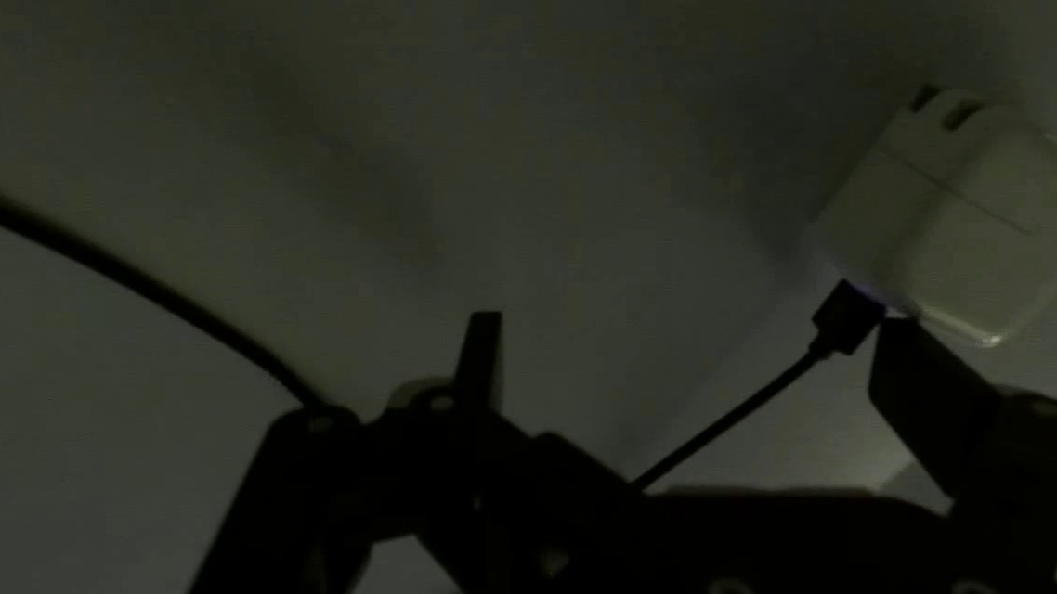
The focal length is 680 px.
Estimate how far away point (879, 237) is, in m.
0.148
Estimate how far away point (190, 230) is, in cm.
15.3
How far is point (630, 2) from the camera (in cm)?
14.2
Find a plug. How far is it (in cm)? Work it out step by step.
Pixel: (984, 223)
Edges: (907, 313), (1030, 126)
Size in the image = sqrt((1030 - 907)^2 + (313 - 126)^2) = 224 px
Actual size: about 4.3 cm
Distance = focal length * actual size / size in the image = 680 * 4.3 / 224 = 13.1 cm
